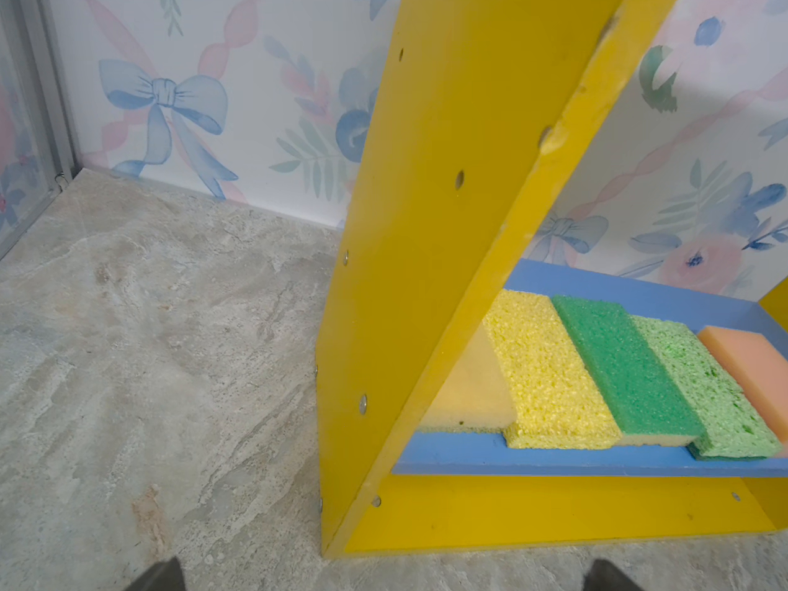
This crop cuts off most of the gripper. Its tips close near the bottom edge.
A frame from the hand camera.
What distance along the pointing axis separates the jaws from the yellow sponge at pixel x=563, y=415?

Looks like 5.7 in.

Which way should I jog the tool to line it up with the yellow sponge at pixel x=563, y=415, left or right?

Right, as far as I can tell.

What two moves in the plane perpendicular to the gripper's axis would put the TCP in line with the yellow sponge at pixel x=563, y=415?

Move the gripper 4.4 in right and 2.4 in down.

